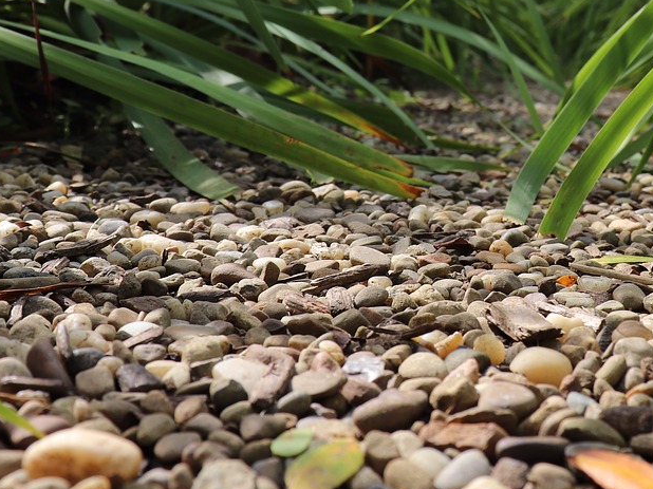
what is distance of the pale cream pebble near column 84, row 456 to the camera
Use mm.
The distance from the camera to the pale cream pebble near column 84, row 456 is 256 millimeters.
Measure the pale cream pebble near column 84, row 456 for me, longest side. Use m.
The span of the pale cream pebble near column 84, row 456 along its longest direction is 0.023 meters.
